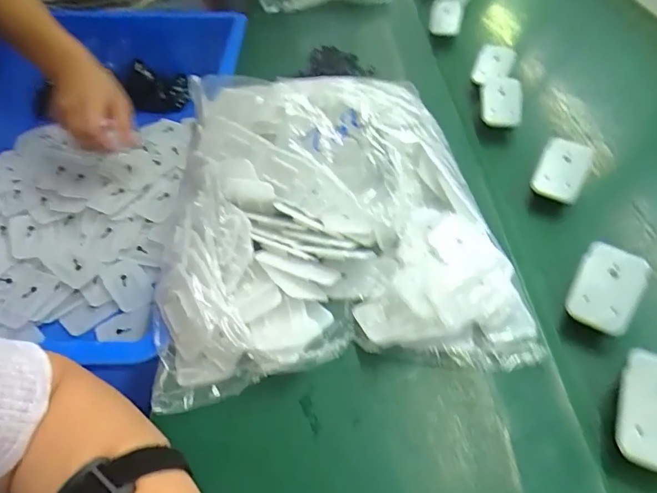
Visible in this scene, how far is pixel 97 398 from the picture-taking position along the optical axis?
0.286 meters

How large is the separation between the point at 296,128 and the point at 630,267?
30.0 cm

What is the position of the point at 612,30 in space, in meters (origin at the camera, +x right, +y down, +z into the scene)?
(0.525, -0.398, 0.817)

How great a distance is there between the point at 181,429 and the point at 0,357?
118mm

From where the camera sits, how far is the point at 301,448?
0.303 metres

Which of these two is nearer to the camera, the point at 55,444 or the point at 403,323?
the point at 55,444

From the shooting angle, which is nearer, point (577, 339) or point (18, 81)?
point (577, 339)

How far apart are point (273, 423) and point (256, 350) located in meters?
0.052

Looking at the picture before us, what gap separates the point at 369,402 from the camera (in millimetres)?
319

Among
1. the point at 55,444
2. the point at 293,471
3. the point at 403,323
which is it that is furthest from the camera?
the point at 403,323

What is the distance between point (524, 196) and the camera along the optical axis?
461mm

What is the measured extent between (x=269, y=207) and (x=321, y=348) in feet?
0.475

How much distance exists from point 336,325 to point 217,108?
0.793ft

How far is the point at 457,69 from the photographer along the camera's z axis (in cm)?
78.6

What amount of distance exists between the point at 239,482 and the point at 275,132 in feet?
0.976

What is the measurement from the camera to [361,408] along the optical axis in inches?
12.44

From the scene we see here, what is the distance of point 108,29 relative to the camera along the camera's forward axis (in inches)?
25.08

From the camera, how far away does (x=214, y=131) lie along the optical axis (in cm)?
42.2

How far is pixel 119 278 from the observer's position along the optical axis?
1.739 feet

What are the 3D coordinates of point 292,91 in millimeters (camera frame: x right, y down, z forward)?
(-35, -151, 432)

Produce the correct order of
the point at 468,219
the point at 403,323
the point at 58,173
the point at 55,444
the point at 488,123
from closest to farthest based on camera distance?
1. the point at 55,444
2. the point at 403,323
3. the point at 468,219
4. the point at 488,123
5. the point at 58,173

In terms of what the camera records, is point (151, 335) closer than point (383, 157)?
Yes

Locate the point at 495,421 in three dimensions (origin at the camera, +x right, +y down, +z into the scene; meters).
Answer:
(0.115, 0.120, 0.303)
